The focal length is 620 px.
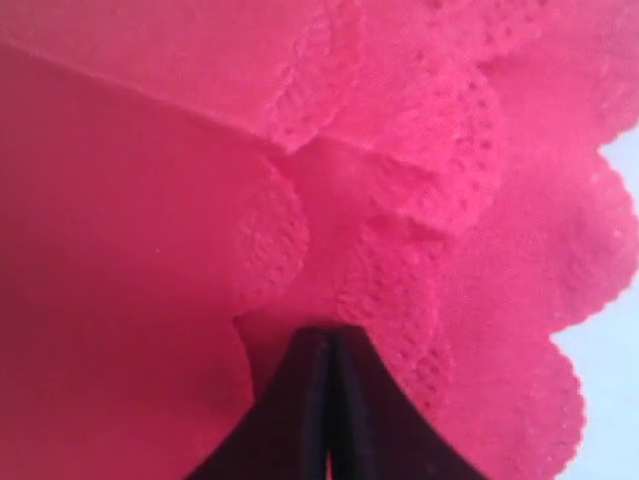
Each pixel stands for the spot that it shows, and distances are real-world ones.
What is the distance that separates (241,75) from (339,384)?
0.05m

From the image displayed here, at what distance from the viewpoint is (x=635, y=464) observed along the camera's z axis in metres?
0.12

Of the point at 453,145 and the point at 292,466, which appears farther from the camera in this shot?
the point at 453,145

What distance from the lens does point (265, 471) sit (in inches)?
2.87

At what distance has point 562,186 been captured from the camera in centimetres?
10.9

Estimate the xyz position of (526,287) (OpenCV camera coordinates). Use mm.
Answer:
(38, 9, 114)

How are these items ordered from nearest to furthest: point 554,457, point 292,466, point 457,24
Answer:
point 292,466 < point 457,24 < point 554,457

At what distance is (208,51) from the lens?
0.11 meters

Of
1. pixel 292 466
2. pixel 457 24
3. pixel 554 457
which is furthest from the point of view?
pixel 554 457

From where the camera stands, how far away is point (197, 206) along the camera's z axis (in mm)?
113

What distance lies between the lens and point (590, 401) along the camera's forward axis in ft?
0.39

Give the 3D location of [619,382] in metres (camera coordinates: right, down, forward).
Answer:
(0.056, 0.026, 0.118)

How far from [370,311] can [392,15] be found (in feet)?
0.17

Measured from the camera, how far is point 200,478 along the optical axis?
0.236 ft

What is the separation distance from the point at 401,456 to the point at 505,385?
5.0 cm

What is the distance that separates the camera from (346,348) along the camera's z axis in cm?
10.6

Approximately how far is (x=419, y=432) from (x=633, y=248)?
5.5 centimetres

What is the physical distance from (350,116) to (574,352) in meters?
0.06

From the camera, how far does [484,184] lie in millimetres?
107

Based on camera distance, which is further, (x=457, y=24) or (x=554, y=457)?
(x=554, y=457)

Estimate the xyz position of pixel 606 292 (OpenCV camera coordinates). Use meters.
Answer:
(0.051, 0.009, 0.113)

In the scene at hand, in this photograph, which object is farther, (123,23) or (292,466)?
(123,23)
